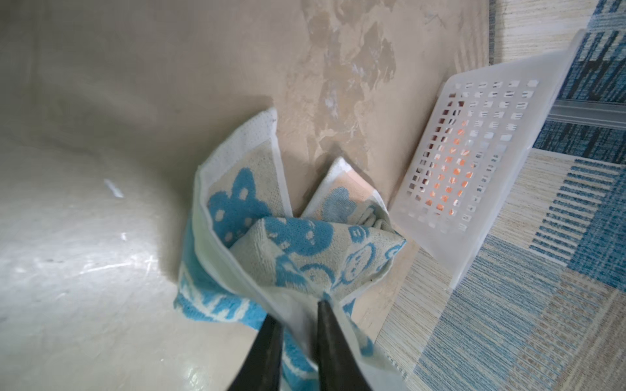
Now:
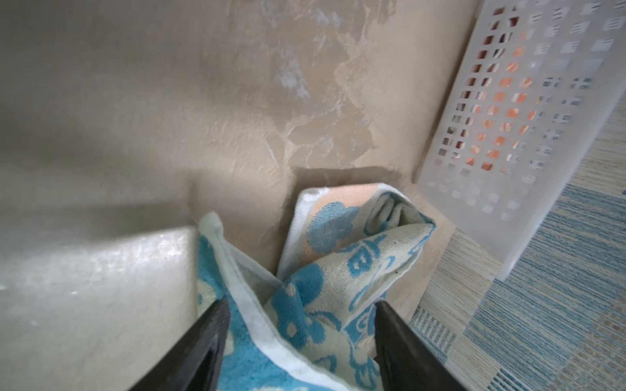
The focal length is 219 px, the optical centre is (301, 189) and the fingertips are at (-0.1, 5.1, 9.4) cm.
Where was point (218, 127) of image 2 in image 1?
[283, 120]
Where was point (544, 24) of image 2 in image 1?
[477, 112]
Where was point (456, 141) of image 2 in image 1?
[422, 178]
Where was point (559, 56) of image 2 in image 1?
[483, 139]
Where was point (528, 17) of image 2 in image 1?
[469, 102]
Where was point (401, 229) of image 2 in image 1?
[382, 231]
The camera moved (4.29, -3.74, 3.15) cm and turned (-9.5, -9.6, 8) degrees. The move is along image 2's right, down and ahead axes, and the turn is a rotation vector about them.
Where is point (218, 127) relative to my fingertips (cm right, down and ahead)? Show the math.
Same point in image 1: (283, 120)
Lens distortion: small
Corrected for the turn = (283, 120) rotated by (9.5, 9.6, -8) degrees = (307, 79)
Disparity in x = 307 - 218 = 89 px
Pixels from centre = 307 - 301 = 6 px
Depth = (focal length * move right - pixels from centre * move ahead) / disparity = (219 * 4.29 - 6 * 3.15) / 89 = (939.51 - 18.9) / 89 = 920.61 / 89 = 10.3 cm
Right of the camera: about -3.9 cm
Down from the camera: about -2.7 cm
Offset = (right, down, depth) - fingertips = (-3.9, -2.7, 10.3) - (-0.1, 5.1, 9.4) = (-3.8, -7.8, 0.9) cm
Between the fingers? no
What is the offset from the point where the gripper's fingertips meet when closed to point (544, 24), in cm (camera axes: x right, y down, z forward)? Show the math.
Same point in image 1: (477, 112)
Lens distortion: small, but non-square pixels can throw off triangulation
Depth by eye: about 16.5 cm
Right of the camera: about 18.4 cm
Down from the camera: about -11.6 cm
Offset = (right, down, depth) - fingertips = (18.4, -11.6, 16.5) - (-0.1, 5.1, 9.4) = (18.5, -16.7, 7.1) cm
Between the fingers? no
